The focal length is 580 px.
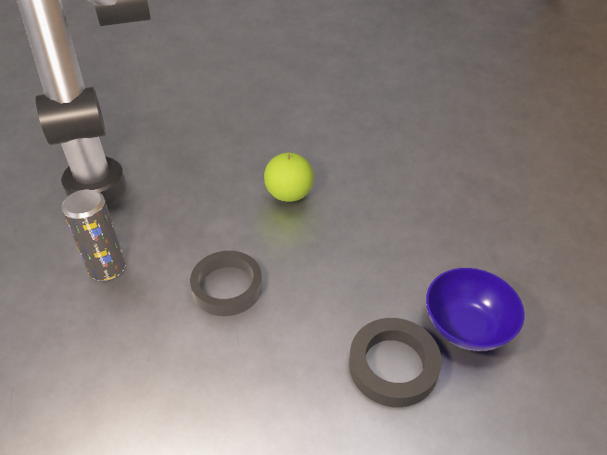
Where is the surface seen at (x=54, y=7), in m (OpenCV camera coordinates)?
(-0.337, -0.297, 0.798)

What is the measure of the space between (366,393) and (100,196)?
42.3cm

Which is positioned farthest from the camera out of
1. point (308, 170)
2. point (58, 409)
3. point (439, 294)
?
point (308, 170)

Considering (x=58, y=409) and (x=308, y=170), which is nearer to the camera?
(x=58, y=409)

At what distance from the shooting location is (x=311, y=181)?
3.029 ft

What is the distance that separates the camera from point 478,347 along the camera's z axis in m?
0.706

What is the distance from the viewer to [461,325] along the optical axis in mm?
778

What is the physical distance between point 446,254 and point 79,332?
53.3 centimetres

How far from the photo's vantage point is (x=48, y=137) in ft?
2.757

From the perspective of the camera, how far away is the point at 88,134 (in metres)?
0.859

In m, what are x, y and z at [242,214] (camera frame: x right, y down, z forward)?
(-0.098, -0.021, 0.931)

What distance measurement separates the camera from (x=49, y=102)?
0.830m

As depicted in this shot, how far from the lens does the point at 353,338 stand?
741 mm

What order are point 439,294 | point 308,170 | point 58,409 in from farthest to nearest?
point 308,170
point 439,294
point 58,409

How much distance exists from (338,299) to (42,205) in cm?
50.5

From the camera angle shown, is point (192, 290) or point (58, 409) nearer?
point (58, 409)

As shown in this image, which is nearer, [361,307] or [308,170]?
[361,307]

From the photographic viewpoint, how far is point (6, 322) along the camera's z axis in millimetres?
788

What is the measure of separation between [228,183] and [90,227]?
279 millimetres

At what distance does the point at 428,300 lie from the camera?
0.757m

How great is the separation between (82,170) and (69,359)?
0.304 metres

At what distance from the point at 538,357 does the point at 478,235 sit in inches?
8.74

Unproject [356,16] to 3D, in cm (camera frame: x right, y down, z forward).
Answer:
(13.0, -51.7, 140.9)
